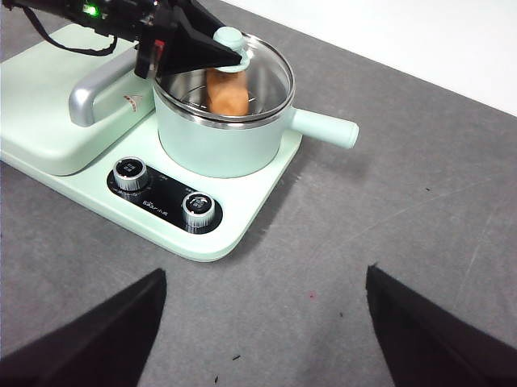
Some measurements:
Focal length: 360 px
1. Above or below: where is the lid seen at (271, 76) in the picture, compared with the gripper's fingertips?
above
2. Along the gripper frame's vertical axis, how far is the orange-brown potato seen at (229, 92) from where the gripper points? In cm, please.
3.0 up
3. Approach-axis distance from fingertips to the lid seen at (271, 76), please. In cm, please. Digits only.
34.6
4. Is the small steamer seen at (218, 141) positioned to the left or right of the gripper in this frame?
left
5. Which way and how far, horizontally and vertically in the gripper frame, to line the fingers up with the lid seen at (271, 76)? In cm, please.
0.7 right; 4.4 up
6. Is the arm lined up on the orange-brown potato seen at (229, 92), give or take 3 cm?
no
